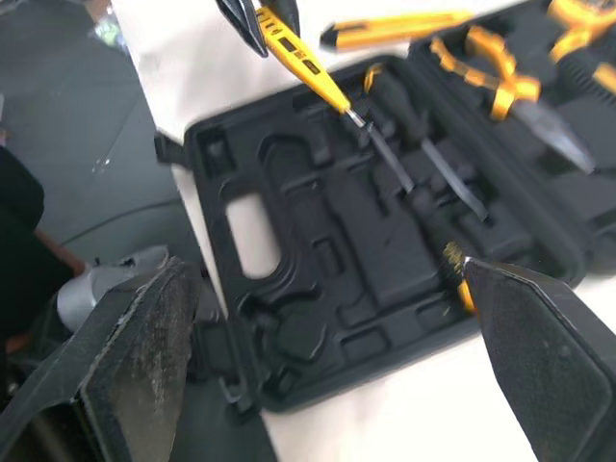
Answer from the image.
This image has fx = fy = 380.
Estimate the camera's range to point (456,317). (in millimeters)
roughly 206 millimeters

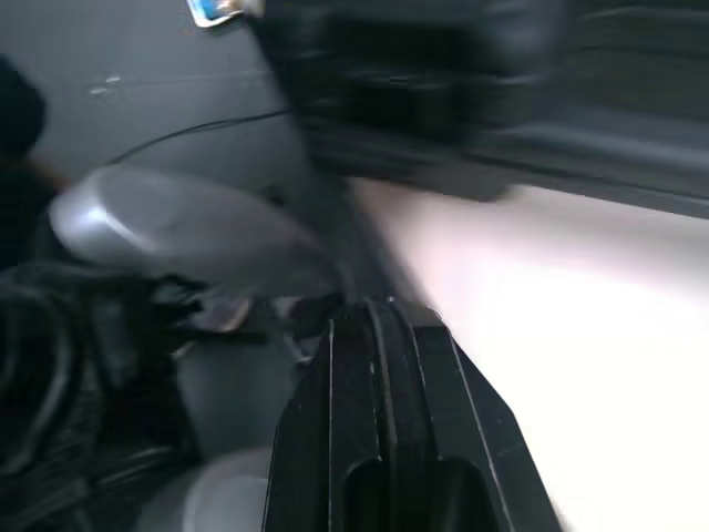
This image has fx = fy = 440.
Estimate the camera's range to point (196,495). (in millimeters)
roughly 222 millimeters

